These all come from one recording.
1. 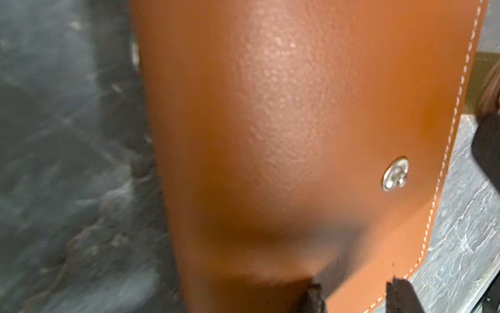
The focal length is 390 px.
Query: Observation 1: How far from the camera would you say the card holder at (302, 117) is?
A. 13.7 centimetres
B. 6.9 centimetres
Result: B
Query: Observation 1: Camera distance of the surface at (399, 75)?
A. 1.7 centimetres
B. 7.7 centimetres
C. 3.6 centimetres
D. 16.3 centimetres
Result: B
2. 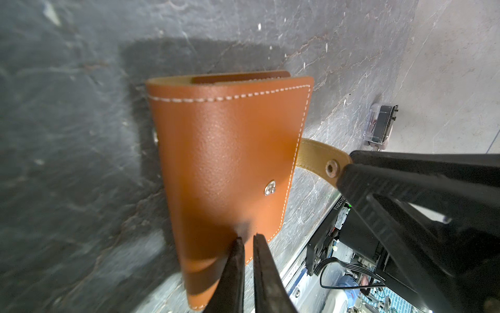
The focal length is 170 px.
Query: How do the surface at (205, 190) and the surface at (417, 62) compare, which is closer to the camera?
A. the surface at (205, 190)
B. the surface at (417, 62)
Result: A
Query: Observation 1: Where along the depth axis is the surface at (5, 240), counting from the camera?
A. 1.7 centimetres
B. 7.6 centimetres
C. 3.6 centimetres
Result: B
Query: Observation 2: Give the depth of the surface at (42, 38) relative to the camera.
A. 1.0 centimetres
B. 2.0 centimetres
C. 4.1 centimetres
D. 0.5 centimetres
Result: C
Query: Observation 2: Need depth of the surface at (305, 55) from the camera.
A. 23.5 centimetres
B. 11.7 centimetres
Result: B
